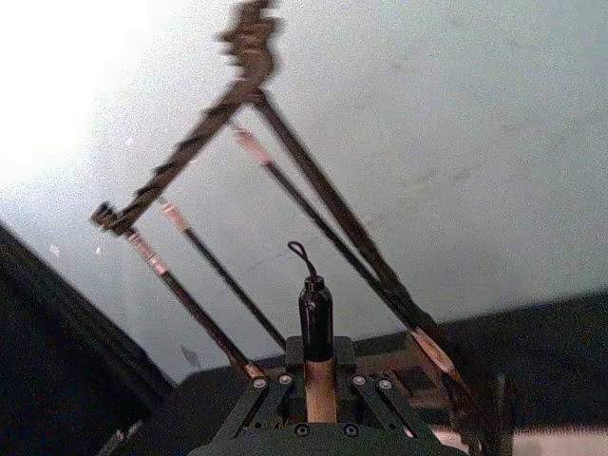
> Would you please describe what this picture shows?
A gripper holds a rod with a looped cord in front of a dark, ornate rack with several slender rods hanging from it, against a pale wall.
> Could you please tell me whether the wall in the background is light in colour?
Yes, it is.
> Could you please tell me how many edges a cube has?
A cube has 12 edges.
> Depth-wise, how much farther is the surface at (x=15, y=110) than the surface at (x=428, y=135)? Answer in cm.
About 29.9 centimeters
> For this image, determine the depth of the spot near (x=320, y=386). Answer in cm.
About 14.7 centimeters
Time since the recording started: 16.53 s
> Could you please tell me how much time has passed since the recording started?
16.53 seconds have passed since the recording started.
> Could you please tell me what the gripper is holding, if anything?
A black-and-tan rod with a cord loop
